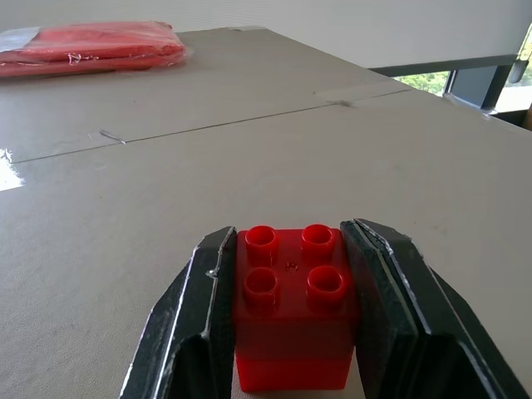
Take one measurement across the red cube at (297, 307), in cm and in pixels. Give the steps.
Real size ≈ 2.8 cm
Opposite edges: (234, 310), (357, 306)
Apparent size = √((357 - 234)² + (310 - 306)²) = 123 px
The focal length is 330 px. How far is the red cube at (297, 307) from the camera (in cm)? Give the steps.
Distance from the camera = focal length · real size / apparent size = 330 · 2.8 / 123 = 7.5 cm
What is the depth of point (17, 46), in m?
0.33
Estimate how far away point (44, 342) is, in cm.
10.8
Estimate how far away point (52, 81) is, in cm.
33.4
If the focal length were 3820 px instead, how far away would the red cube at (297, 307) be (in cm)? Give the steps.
Distance from the camera = focal length · real size / apparent size = 3820 · 2.8 / 123 = 87.0 cm
